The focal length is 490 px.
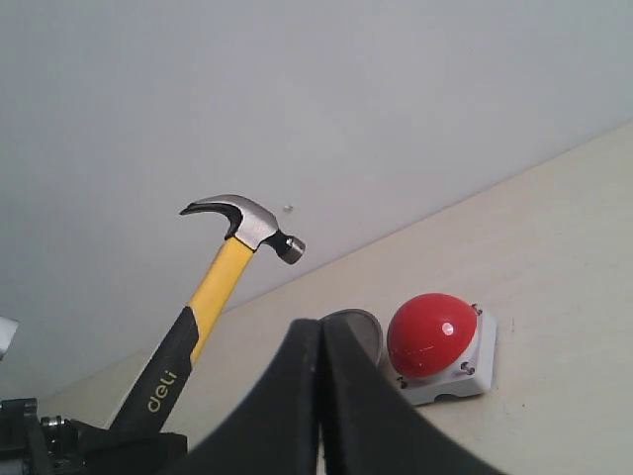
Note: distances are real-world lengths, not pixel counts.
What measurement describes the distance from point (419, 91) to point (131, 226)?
0.549 m

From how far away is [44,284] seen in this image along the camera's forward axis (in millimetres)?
1005

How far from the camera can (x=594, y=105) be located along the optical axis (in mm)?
606

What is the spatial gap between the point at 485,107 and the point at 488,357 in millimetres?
338

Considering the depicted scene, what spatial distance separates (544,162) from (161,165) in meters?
0.565

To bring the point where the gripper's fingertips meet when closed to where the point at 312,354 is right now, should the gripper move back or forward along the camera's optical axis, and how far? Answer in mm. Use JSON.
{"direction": "back", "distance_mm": 23}

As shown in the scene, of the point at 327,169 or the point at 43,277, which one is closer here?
the point at 327,169

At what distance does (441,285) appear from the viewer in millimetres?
592

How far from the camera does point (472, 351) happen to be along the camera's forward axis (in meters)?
0.427

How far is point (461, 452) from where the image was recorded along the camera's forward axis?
66 mm

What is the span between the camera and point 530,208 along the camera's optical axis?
597mm

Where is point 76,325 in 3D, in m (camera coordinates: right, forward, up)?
(-0.520, 1.071, -0.230)

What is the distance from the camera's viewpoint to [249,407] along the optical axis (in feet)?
0.258

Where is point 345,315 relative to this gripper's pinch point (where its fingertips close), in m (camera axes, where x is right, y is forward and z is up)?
(0.039, 0.533, -0.095)

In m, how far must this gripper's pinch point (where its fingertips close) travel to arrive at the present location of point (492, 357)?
0.366

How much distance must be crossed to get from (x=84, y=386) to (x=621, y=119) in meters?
1.233

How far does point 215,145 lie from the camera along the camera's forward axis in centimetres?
74.1

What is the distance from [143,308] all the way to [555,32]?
0.858m

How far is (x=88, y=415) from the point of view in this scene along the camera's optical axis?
40.83 inches

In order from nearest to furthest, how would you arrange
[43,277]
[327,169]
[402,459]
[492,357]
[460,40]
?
[402,459], [492,357], [460,40], [327,169], [43,277]

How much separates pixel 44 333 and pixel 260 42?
87.3 cm

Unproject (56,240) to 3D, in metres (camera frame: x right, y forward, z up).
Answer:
(-0.486, 0.924, -0.041)

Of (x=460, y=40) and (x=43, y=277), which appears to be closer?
(x=460, y=40)

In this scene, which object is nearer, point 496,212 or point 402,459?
point 402,459

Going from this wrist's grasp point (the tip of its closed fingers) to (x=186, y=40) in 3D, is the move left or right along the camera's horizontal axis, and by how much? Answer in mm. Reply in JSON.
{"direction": "left", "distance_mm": 173}

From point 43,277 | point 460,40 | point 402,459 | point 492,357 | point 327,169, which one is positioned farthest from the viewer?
point 43,277

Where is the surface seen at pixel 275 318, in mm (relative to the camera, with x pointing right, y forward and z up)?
(-66, 813, -165)
